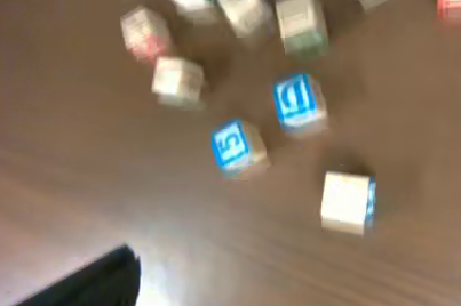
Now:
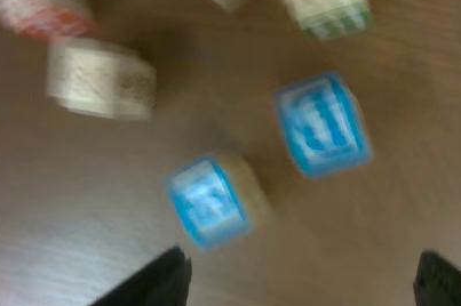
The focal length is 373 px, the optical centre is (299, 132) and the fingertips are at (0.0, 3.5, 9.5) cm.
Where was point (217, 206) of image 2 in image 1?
[232, 141]
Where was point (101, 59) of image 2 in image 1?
[176, 63]
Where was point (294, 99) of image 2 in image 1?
[282, 86]
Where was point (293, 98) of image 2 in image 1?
[282, 86]
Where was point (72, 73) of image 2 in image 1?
[161, 72]
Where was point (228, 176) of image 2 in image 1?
[242, 128]
